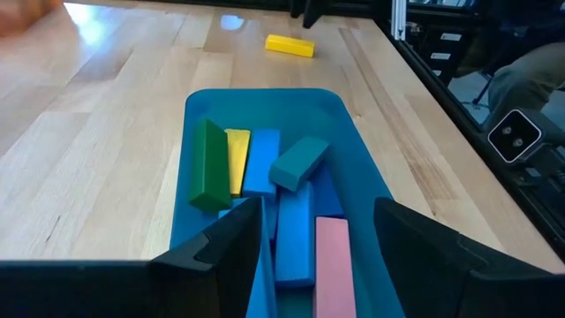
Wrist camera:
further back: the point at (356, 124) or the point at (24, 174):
The point at (356, 124).
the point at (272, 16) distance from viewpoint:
22 inches.
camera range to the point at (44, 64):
14 inches.
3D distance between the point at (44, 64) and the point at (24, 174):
8 inches.
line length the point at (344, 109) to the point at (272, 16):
16 inches.
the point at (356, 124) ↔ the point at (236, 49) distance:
9 inches.
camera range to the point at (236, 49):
17 inches.
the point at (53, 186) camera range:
9 inches.
